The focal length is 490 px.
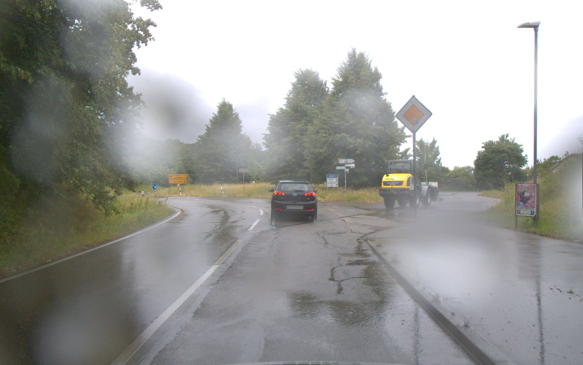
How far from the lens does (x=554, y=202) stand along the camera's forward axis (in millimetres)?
15547

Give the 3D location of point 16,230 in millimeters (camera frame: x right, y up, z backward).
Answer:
(-7037, -1221, -12350)

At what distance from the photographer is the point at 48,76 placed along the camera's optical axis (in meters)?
8.98

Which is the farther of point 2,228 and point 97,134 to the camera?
point 97,134

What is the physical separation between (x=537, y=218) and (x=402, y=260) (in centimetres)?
624

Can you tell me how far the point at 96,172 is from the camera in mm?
13857

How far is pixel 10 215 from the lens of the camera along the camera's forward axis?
42.9ft

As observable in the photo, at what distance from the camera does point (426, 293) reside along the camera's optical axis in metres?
6.55

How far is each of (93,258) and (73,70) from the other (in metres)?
3.56

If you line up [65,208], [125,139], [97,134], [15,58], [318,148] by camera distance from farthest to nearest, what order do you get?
1. [318,148]
2. [125,139]
3. [65,208]
4. [97,134]
5. [15,58]

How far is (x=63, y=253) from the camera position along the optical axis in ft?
33.9

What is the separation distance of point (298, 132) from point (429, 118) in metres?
37.8

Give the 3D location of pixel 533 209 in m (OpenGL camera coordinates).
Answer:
(6.54, -0.79, -13.54)

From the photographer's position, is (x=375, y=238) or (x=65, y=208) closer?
(x=375, y=238)

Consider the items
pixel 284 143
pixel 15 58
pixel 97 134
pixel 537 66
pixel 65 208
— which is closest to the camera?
pixel 15 58

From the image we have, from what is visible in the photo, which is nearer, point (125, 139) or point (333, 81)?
point (125, 139)

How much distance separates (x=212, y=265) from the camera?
9069 mm

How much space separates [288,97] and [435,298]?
159ft

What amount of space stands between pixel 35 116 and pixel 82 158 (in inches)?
59.1

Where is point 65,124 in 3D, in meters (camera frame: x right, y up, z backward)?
(-5.35, 1.22, -11.34)

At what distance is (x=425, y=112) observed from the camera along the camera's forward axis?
11.0 meters

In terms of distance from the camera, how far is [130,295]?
683 centimetres

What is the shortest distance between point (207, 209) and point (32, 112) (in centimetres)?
1413
